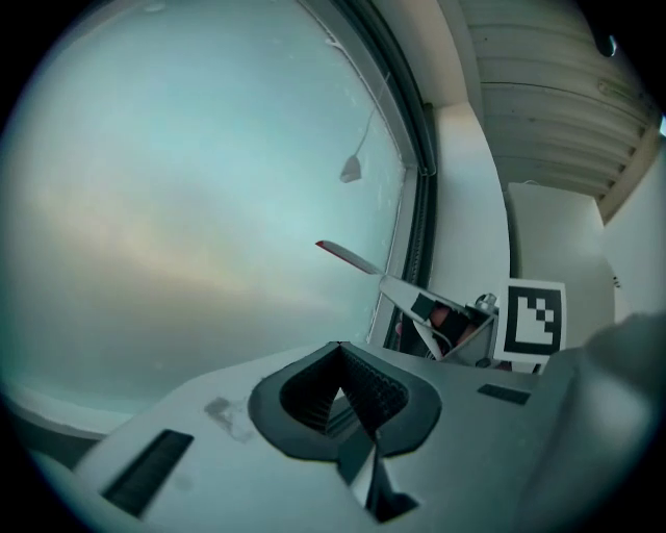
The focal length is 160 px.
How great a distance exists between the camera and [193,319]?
112 mm

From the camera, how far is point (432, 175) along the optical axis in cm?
48.9

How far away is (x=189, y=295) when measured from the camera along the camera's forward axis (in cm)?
11.0

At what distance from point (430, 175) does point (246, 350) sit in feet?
2.340

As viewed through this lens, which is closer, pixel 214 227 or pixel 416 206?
pixel 214 227

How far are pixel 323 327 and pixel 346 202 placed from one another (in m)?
0.223

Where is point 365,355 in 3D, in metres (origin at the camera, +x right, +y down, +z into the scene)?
(0.018, 0.053, 0.085)

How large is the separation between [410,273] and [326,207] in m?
0.308

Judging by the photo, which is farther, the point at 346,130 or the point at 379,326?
the point at 379,326

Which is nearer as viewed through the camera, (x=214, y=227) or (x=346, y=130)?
(x=214, y=227)

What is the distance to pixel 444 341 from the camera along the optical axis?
0.116m

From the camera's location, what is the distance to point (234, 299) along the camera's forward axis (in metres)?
0.145

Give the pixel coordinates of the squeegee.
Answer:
(359, 260)

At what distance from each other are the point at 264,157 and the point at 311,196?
0.263ft

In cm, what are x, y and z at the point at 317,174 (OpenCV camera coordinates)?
(-2.6, -13.4, 21.1)

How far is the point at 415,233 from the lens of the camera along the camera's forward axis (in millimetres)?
440

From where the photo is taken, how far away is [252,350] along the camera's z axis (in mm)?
162

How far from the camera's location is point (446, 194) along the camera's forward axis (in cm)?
49.6
